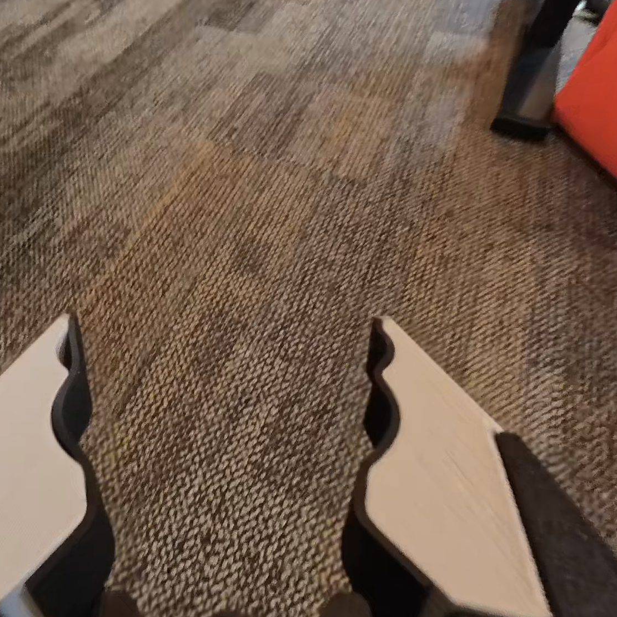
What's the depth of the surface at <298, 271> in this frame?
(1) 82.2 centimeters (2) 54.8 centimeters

(2)

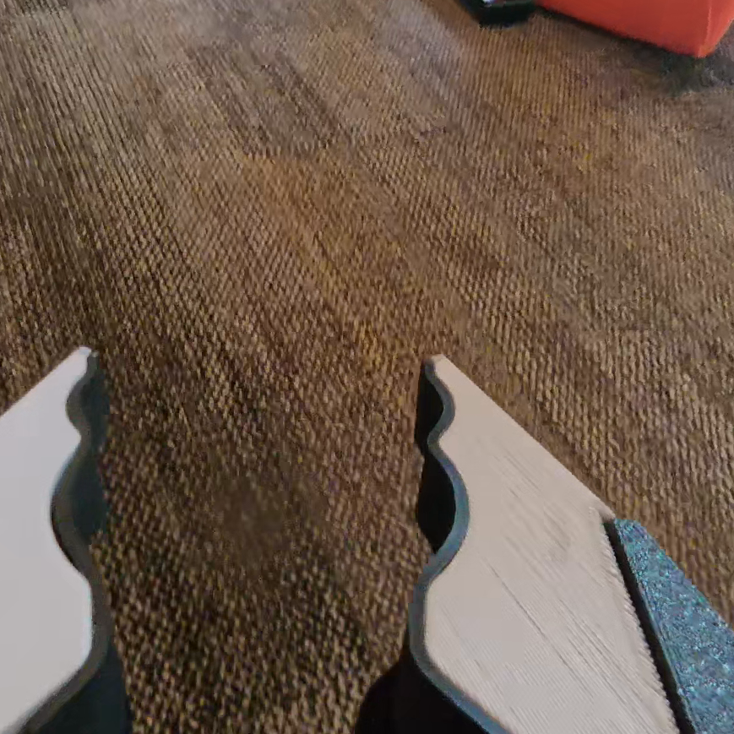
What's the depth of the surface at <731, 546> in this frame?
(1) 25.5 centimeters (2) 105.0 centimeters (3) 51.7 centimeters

(3)

